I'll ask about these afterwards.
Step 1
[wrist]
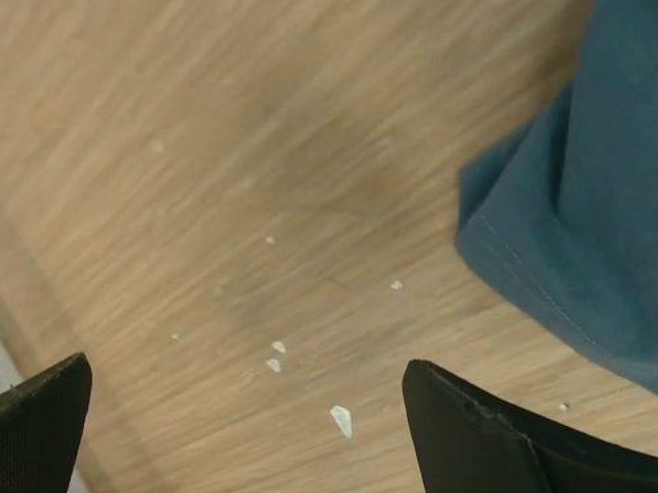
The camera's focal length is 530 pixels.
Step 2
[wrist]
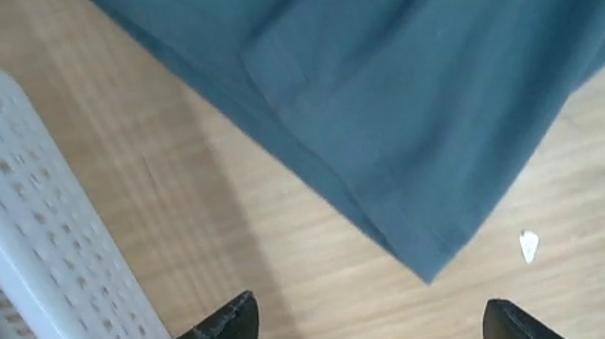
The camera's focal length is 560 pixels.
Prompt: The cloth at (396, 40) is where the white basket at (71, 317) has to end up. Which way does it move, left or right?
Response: Right.

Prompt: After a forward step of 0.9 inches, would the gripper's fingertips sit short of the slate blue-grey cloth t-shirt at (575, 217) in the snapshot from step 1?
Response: Yes.

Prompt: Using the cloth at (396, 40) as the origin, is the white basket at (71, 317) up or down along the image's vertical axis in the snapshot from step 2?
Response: Down.

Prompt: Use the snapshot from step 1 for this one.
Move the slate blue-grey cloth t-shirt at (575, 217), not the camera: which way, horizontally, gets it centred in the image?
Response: Left.

